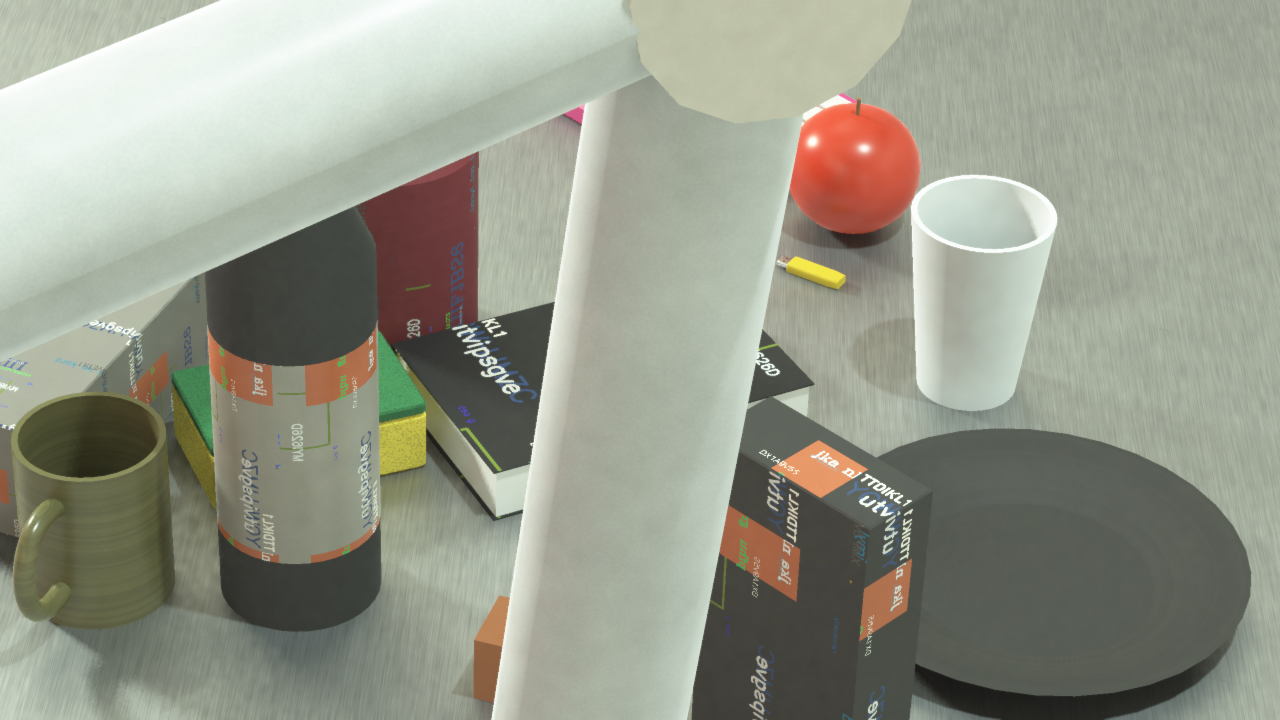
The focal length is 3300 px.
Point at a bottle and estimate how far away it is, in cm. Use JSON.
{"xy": [298, 426], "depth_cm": 146.7}
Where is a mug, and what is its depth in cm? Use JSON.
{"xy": [94, 523], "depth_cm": 149.6}
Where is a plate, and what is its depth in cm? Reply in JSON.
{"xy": [1068, 564], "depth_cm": 158.8}
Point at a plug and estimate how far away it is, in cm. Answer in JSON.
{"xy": [812, 271], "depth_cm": 179.1}
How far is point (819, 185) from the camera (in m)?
1.797
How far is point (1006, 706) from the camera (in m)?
1.506
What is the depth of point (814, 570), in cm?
135.6
